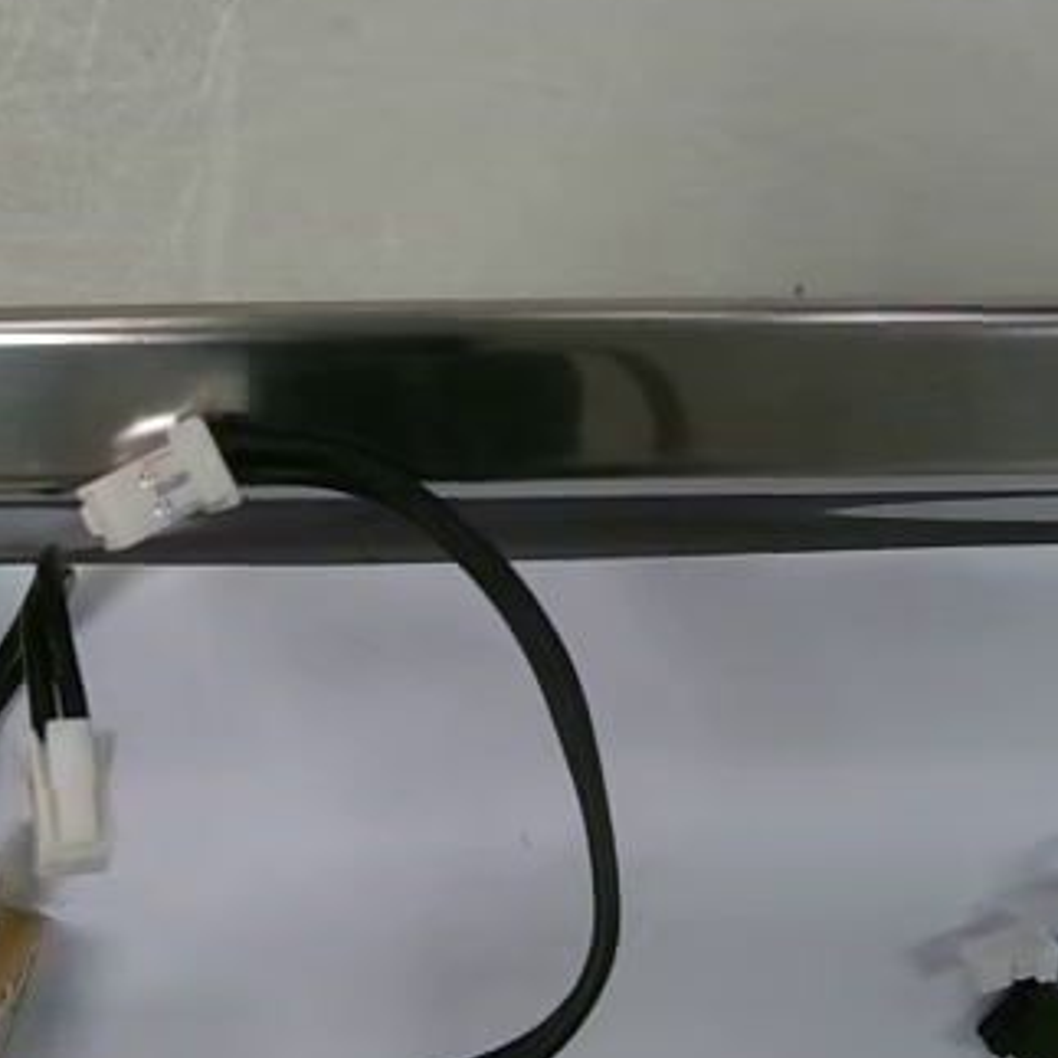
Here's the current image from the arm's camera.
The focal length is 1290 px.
(1) How far away does the white connector sit from the point where this was shot in centimetres?
Solution: From the look of it, the white connector is 8.6 cm from the camera.
(2) What is the maximum extent of the white connector in centimetres?
Solution: The longest side of the white connector is approximately 1.0 cm.
